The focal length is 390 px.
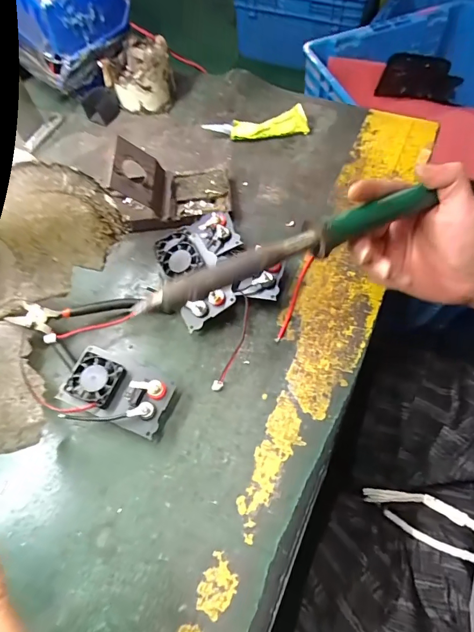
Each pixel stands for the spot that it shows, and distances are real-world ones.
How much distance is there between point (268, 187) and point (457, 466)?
36.5 centimetres

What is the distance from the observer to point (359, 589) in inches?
14.32

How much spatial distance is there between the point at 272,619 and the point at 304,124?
517mm

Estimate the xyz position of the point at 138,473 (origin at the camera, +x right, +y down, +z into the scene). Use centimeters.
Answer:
(-8.4, 13.3, 33.4)

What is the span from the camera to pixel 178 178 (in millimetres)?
466

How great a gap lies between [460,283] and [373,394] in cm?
19.9

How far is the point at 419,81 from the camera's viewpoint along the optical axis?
34.39 inches

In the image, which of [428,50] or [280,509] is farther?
[428,50]

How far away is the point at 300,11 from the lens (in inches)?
61.30

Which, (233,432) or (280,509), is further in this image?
(233,432)

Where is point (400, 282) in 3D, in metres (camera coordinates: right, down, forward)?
(0.129, -0.026, 0.312)

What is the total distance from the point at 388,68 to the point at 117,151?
2.444ft

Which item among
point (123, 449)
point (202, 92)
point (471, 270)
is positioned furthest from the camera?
point (202, 92)

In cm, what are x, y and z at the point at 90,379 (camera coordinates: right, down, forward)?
(-12.7, 5.5, 34.1)

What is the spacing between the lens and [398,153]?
1.593ft

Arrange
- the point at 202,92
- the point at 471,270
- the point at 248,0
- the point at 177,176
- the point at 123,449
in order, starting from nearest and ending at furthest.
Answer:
the point at 471,270 < the point at 123,449 < the point at 177,176 < the point at 202,92 < the point at 248,0

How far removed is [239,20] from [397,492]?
6.336 feet

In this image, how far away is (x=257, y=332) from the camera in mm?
387

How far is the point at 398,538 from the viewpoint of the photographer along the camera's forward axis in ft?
1.317

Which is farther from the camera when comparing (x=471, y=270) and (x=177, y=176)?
(x=177, y=176)

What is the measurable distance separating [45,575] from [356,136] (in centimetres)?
56.2

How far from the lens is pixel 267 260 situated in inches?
11.07

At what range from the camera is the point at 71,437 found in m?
0.351
